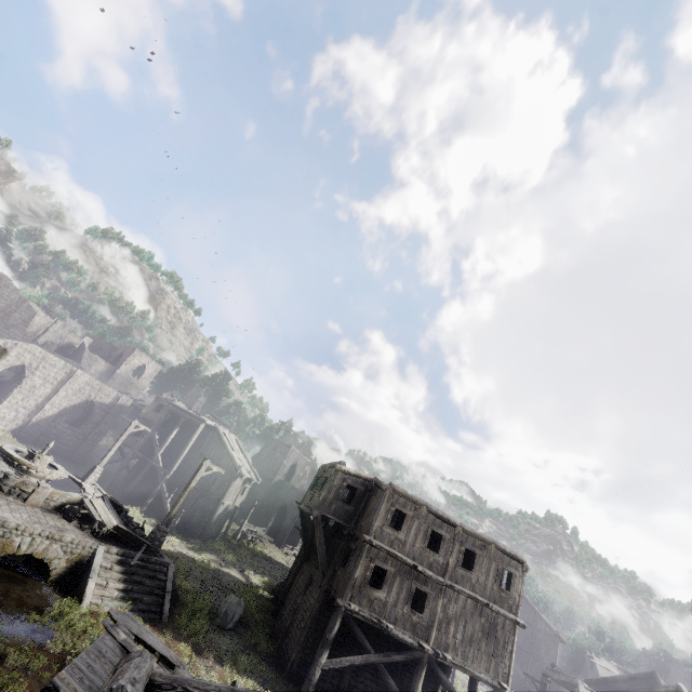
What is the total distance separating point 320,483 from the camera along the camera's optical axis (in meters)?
21.4

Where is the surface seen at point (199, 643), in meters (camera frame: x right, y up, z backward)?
(-6.13, -12.47, -14.48)

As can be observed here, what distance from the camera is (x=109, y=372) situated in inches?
2327

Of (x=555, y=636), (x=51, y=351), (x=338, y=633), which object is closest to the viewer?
(x=338, y=633)

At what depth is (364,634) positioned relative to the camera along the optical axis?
57.3 ft

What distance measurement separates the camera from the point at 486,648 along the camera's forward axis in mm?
16969

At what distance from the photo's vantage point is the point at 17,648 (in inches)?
371

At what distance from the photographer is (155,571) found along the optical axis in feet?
52.3

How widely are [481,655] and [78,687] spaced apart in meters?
18.5

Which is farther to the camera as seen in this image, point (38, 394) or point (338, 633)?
point (38, 394)

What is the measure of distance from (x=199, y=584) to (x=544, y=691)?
25.6m

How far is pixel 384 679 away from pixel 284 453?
34315 millimetres

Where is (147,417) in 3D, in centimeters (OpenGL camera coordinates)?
(-2050, -743, -3575)

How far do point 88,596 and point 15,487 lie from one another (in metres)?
5.56

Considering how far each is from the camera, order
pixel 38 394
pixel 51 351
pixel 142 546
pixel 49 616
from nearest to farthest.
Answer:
pixel 49 616
pixel 142 546
pixel 38 394
pixel 51 351

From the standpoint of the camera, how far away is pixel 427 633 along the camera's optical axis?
53.9ft

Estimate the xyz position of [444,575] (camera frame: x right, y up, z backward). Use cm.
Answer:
(503, -1168, -1759)

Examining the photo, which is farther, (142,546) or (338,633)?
(338,633)

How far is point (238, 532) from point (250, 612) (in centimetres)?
1642

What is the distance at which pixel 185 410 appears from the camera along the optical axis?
35375 millimetres

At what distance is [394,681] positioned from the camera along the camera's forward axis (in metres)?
17.0

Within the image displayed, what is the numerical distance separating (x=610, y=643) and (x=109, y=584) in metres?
67.4
